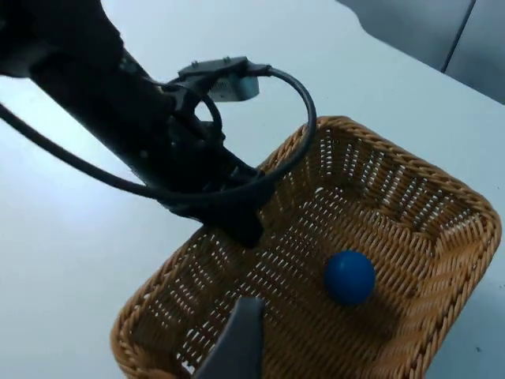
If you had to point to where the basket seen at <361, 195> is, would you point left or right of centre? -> Right
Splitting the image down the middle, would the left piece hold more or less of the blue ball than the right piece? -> Less
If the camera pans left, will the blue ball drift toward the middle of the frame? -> No
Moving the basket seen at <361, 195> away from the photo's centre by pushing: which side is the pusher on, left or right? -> Left
